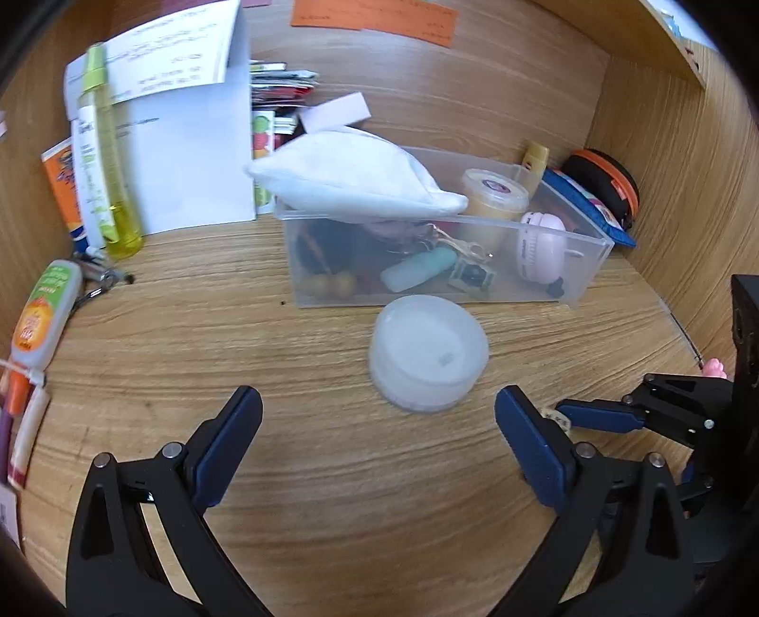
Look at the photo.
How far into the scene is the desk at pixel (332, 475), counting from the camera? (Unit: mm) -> 120 millimeters
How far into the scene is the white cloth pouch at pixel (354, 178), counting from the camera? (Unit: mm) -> 129 millimeters
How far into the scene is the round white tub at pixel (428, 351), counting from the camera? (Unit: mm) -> 143 millimeters
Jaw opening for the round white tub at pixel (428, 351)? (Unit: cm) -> 6.0 centimeters
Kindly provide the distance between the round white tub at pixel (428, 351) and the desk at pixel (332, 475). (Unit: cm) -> 7.7 centimeters
